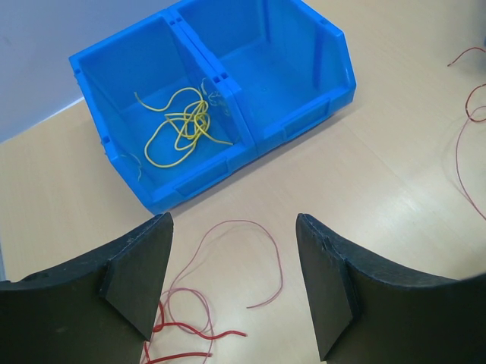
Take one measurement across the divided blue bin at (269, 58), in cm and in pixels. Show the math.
Real size ≈ 30.1 cm
Opposite edges: (101, 142), (332, 25)
Size in pixels = sqrt((332 - 101)^2 + (142 - 25)^2) = 259 px
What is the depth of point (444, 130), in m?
0.39
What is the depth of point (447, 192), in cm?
35.4
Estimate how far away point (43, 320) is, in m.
0.06
